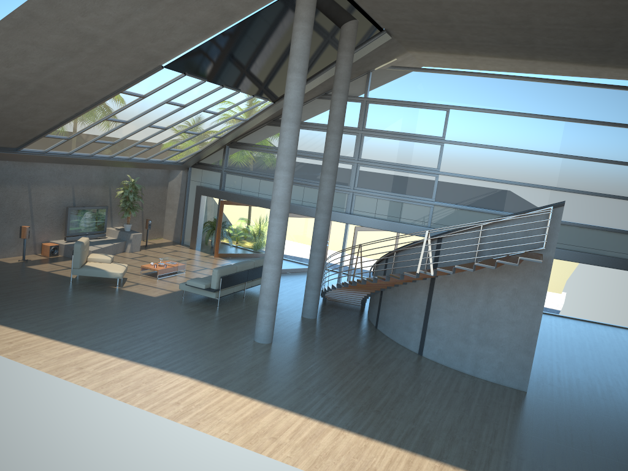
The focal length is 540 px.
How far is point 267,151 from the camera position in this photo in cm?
1782

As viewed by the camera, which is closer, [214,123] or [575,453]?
[575,453]

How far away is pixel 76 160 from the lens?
1504 centimetres

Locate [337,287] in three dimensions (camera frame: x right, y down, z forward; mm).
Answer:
(529, 1174, 12174)

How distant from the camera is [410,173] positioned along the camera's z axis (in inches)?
624

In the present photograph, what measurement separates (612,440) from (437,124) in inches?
372

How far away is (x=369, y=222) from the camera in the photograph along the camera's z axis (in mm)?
16146

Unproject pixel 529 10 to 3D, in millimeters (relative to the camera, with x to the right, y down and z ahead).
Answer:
(4123, -4311, 10403)

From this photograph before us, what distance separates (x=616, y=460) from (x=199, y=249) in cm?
1464

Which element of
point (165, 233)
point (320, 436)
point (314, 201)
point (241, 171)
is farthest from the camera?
point (165, 233)

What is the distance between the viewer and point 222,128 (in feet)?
54.9

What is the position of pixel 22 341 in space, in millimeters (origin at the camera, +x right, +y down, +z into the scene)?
(-5028, 1835, 9377)

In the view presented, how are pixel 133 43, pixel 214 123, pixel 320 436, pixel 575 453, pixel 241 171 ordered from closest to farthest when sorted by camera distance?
1. pixel 320 436
2. pixel 575 453
3. pixel 133 43
4. pixel 214 123
5. pixel 241 171

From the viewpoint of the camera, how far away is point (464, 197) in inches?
609

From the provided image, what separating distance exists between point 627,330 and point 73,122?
16.3 meters

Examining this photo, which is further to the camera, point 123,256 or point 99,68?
point 123,256

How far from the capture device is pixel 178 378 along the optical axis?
8.79 meters

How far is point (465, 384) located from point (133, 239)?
38.2 feet

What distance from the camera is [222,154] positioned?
18.9 metres

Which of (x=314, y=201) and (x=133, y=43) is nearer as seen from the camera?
(x=133, y=43)

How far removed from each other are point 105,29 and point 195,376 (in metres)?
6.09

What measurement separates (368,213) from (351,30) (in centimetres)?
587

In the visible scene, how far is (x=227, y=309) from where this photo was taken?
42.2ft
